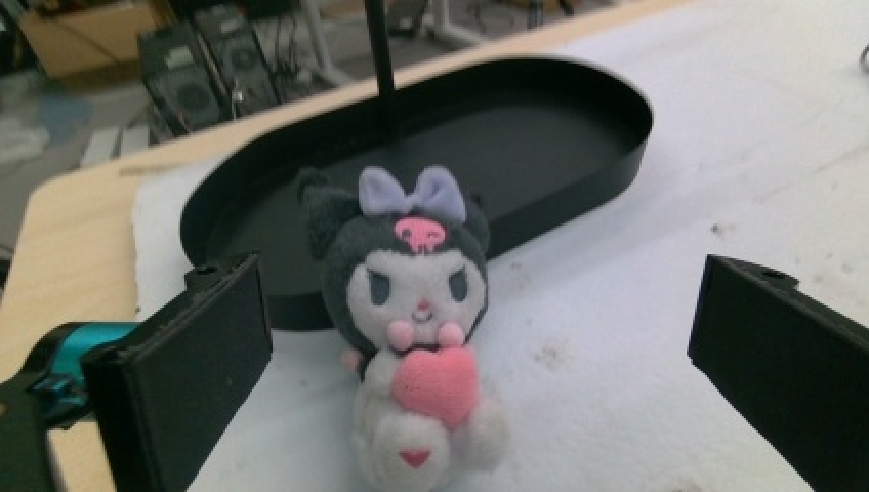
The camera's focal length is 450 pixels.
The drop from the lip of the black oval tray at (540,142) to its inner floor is 28 mm.
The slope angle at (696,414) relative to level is 0 deg.
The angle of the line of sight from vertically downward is 44 deg.
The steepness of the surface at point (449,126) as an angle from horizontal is 5 deg.
